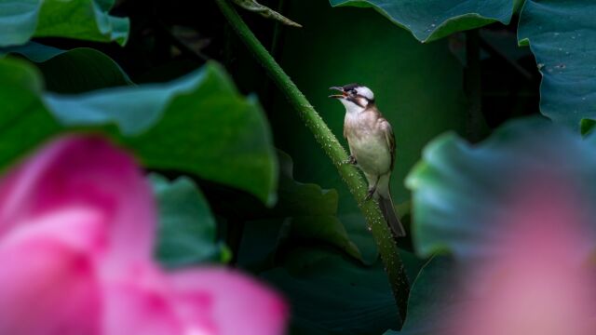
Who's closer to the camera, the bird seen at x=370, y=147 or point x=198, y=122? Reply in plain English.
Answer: Comparing the bird seen at x=370, y=147 with point x=198, y=122, the nearer to the camera is point x=198, y=122.
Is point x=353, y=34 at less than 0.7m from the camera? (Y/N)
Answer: N
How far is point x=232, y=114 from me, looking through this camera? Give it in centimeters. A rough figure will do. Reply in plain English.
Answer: From the lens, point x=232, y=114 is about 70cm away.
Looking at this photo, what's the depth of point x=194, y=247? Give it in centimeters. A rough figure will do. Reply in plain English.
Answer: From the viewpoint of this photo, point x=194, y=247 is 69cm away.
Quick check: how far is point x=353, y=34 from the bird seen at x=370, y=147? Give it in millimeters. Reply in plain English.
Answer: In the real scene, point x=353, y=34 and the bird seen at x=370, y=147 are separated by 183mm, point to point.
